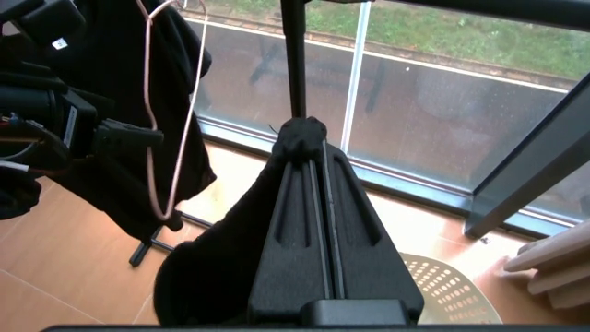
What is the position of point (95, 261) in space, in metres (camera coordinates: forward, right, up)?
(1.327, -0.895, -0.418)

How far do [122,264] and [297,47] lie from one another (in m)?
1.320

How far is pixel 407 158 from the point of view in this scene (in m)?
1.269

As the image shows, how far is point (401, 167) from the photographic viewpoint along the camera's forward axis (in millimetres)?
1331

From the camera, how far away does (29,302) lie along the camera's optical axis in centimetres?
125.7

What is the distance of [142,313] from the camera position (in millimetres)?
1200

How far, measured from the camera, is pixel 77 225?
1.414 m

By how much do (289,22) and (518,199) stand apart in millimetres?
875

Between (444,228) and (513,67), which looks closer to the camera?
(513,67)

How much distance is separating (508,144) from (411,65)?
43.1 centimetres

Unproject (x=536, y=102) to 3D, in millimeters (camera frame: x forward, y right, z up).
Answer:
(821, 689, 188)

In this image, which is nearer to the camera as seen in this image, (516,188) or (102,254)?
(516,188)

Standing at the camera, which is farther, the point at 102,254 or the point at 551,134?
the point at 102,254

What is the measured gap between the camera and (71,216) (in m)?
1.436

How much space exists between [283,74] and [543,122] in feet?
2.799

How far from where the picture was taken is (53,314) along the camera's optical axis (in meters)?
1.224

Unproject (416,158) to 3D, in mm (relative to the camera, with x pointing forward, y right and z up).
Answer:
(1244, 518, 45)

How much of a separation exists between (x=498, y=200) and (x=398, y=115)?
1.426 ft

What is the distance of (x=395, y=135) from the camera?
1.191 m

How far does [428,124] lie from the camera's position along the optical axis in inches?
42.19

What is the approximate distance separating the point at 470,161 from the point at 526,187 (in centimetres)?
30.2
